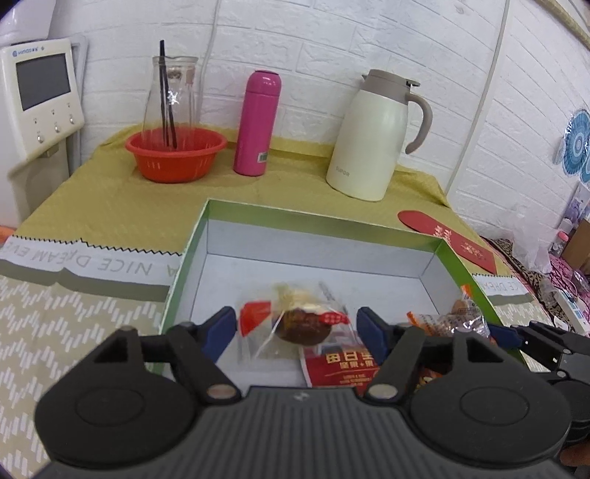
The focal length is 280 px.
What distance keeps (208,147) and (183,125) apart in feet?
0.265

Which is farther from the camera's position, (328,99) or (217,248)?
(328,99)

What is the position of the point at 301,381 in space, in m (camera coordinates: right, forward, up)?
(-0.002, 0.194, -0.106)

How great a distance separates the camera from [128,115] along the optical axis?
0.449m

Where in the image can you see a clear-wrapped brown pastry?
[301,326]

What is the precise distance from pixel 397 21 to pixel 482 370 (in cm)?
64.6

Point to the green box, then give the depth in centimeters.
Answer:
(317,217), 27.5 centimeters

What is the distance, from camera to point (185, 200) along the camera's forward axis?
371 millimetres

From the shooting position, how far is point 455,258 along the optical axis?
0.284 meters

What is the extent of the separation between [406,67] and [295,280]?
20.99 inches

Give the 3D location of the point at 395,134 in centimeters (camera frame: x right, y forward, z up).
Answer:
(17.2, 46.6, 20.6)

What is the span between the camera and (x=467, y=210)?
0.754m

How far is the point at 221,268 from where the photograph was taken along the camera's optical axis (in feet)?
0.905

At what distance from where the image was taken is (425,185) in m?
0.638

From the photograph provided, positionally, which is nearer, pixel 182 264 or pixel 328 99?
pixel 182 264

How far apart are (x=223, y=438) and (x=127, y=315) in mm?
209

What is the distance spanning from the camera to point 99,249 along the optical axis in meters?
0.247

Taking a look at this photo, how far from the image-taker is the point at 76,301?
18.7 cm

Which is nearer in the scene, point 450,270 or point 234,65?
point 450,270
